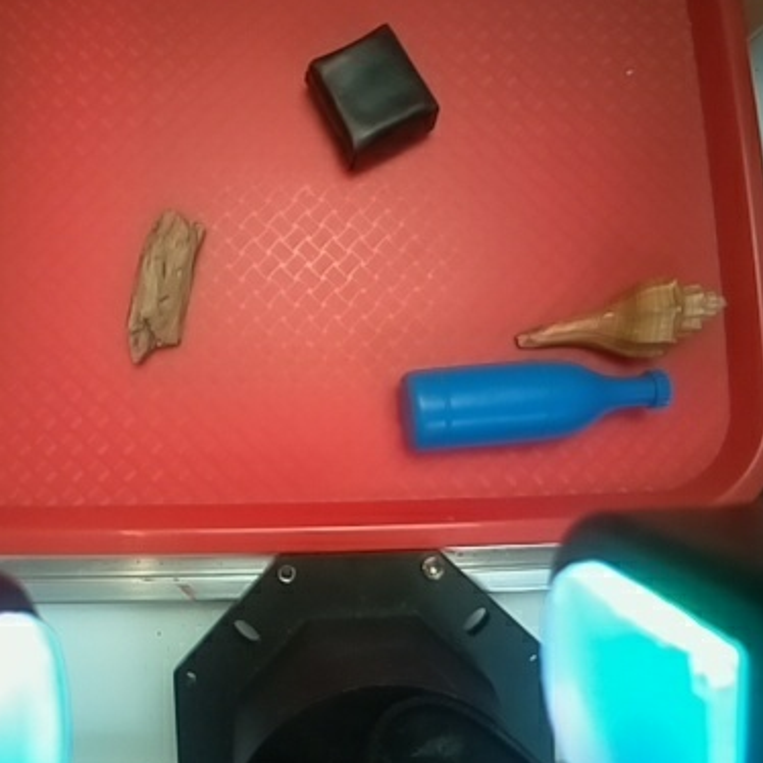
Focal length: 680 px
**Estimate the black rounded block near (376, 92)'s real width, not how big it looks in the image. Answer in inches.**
1.7 inches.

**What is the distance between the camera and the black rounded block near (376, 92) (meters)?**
0.274 meters.

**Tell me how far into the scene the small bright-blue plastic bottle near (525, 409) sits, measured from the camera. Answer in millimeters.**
266 millimeters.

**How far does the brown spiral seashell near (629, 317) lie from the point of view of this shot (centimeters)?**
27.6 centimeters.

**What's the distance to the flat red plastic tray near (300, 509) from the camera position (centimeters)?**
28.0 centimeters.

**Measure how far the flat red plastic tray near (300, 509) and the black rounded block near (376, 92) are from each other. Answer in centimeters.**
17.5 centimeters.

